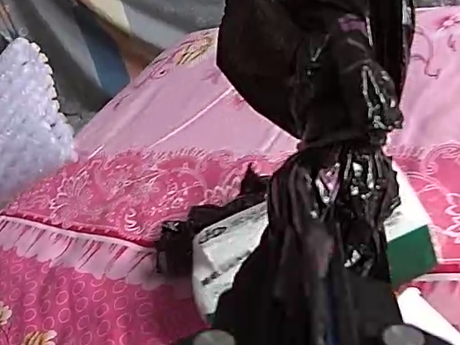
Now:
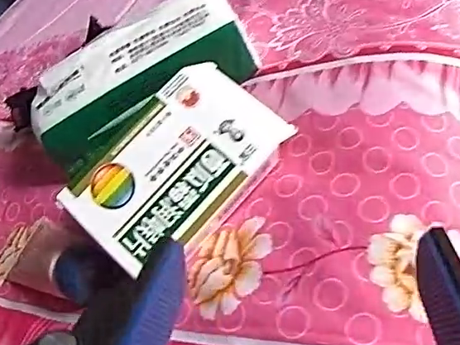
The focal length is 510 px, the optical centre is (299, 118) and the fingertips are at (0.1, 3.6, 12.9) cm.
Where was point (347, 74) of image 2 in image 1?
out of view
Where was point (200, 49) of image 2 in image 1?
[392, 253]
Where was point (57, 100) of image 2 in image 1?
[226, 280]
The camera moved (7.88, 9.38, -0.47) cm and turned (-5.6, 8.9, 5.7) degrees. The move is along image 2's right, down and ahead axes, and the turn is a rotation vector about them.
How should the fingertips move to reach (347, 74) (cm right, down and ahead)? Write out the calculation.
Same point in image 1: out of view, so can't triangulate
Depth ~ 31.3 cm
Right of the camera = (x - centre x) * depth / focal length = (347 - 299) * 31.3 / 510 = 2.9 cm
Down from the camera = (y - centre y) * depth / focal length = (74 - 118) * 31.3 / 510 = -2.7 cm
Offset = (right, down, depth) - fingertips = (2.9, -2.7, 31.3) - (0.1, 3.6, 12.9) = (2.8, -6.3, 18.4) cm
Between the fingers? no
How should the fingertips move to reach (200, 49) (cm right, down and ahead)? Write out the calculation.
Same point in image 1: (392, 253)
Lens distortion: small
Corrected for the turn = (392, 253) rotated by (5.6, -8.9, -5.7) degrees = (321, 193)
Disparity in y = 193 - 49 = 144 px
Pixels from centre = 193 - 118 = 75 px
Depth = (focal length * move down - pixels from centre * move ahead) / disparity = (510 * 9.38 - 75 * (-0.47)) / 144 = (4783.8 - (-35.25)) / 144 = 4819.05 / 144 = 33.5 cm
Right of the camera ~ -6.6 cm
Down from the camera ~ -4.7 cm
Offset = (right, down, depth) - fingertips = (-6.6, -4.7, 33.5) - (0.1, 3.6, 12.9) = (-6.7, -8.3, 20.6) cm
Between the fingers? no
